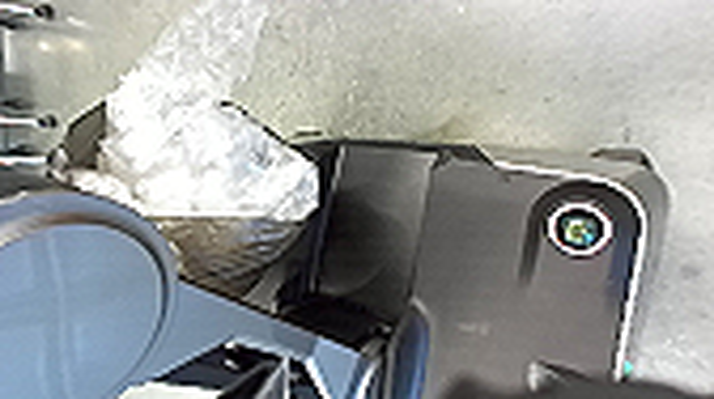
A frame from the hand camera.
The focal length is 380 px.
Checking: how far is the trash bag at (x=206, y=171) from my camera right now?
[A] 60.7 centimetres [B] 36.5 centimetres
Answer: [B]
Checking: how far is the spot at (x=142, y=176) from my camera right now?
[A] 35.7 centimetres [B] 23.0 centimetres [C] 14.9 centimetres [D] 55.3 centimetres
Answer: [A]
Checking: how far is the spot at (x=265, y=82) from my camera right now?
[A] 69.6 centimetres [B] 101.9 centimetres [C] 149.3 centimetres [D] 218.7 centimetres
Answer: [B]
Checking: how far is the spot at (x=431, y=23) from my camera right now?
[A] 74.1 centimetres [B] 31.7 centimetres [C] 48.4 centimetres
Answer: [A]
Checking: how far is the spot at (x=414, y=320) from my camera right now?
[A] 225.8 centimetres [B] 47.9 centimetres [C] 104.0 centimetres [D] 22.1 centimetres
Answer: [B]
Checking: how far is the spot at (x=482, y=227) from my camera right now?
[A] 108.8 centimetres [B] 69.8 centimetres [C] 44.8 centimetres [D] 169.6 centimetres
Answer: [C]
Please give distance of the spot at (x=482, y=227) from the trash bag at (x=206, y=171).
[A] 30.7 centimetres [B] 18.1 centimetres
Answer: [A]
